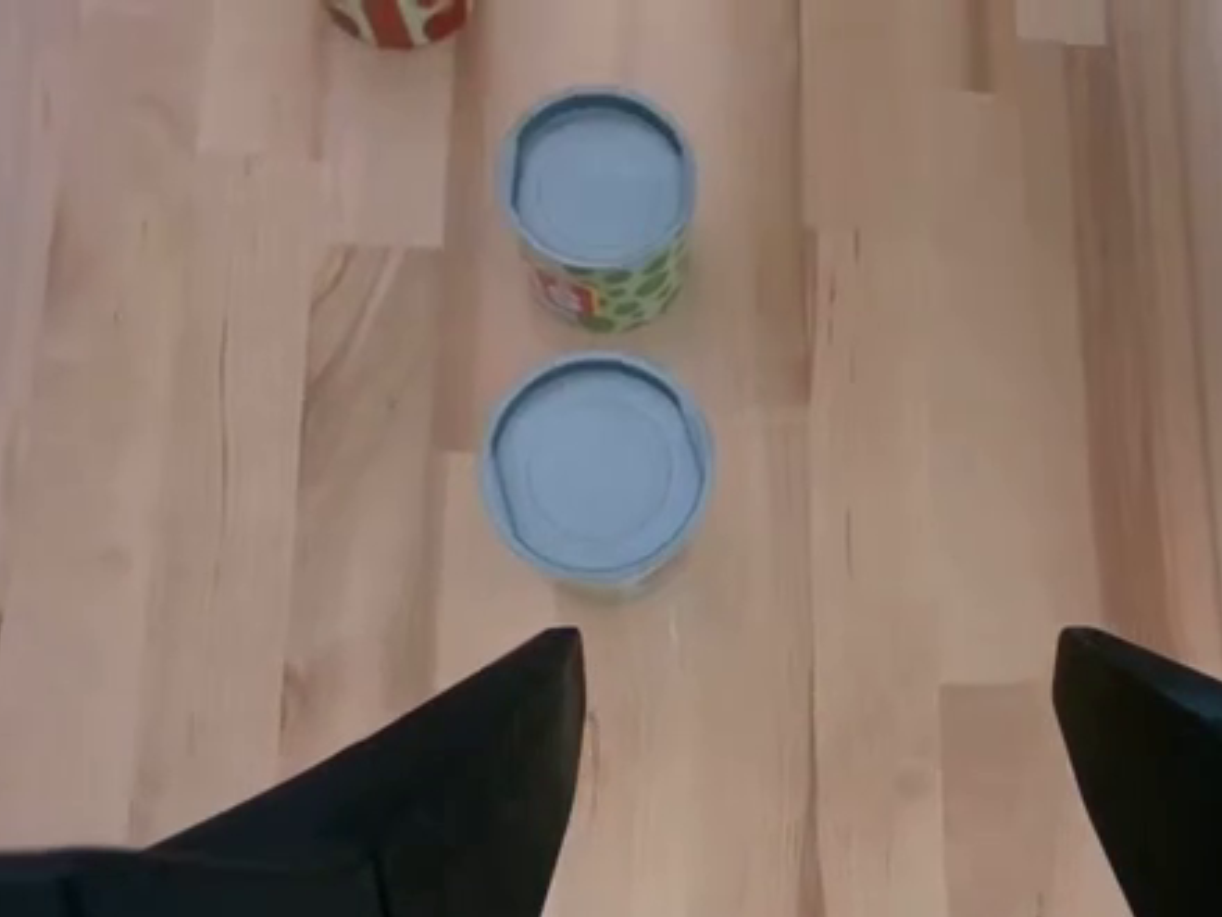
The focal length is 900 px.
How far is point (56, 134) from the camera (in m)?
0.329
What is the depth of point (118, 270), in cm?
32.4
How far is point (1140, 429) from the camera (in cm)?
36.1
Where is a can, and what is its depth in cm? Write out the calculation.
Pixel: (598, 154)
Edge pixels: (597, 90), (597, 329)
Size in the image = 329 - 90 = 239 px
Physical size ≈ 8.0 cm
Distance = focal length · physical size / size in the image = 900 · 8.0 / 239 = 30.1 cm
